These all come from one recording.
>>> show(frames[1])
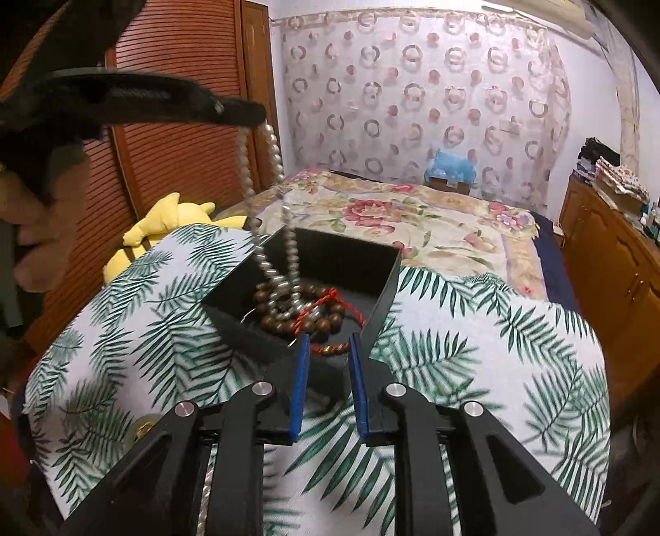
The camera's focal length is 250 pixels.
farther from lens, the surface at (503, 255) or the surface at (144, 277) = the surface at (503, 255)
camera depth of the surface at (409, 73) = 132.8 centimetres
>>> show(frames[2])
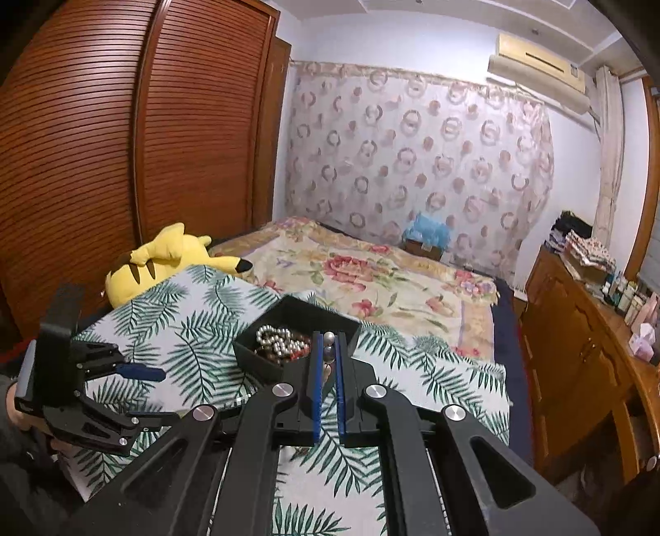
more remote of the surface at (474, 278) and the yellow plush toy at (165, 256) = the surface at (474, 278)
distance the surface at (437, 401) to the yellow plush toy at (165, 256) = 81.5 centimetres
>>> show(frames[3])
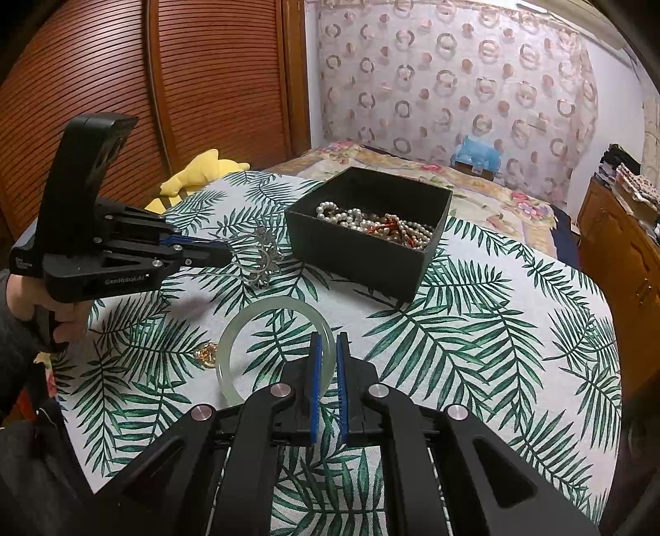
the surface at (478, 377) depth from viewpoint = 15.6 centimetres
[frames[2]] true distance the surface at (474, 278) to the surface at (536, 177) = 109.1 centimetres
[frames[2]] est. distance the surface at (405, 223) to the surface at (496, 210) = 78.5 centimetres
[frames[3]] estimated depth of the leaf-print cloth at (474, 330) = 18.5 centimetres
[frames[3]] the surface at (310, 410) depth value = 7.4 centimetres
